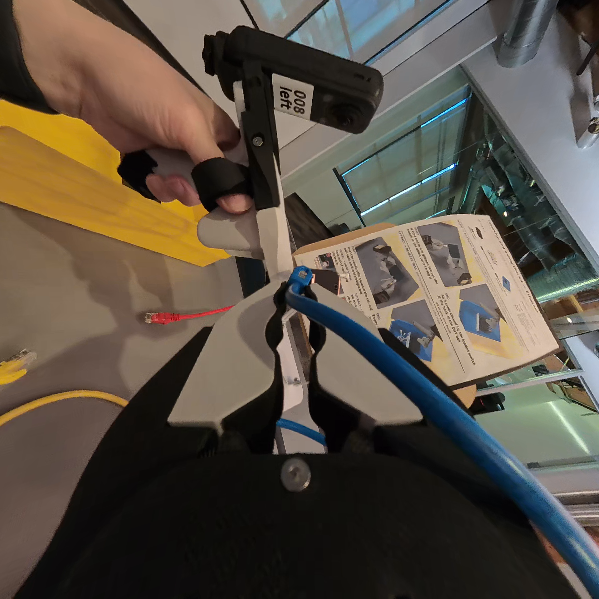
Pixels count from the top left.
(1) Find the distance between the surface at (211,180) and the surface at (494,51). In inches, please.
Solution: About 153.9 in.
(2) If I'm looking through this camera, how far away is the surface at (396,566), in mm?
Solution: About 39 mm.
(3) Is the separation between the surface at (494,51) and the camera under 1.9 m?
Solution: Nope.
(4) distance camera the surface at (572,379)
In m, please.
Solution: About 3.862 m.
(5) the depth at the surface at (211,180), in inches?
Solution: About 5.8 in.
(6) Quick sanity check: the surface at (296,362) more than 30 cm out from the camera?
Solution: Yep.
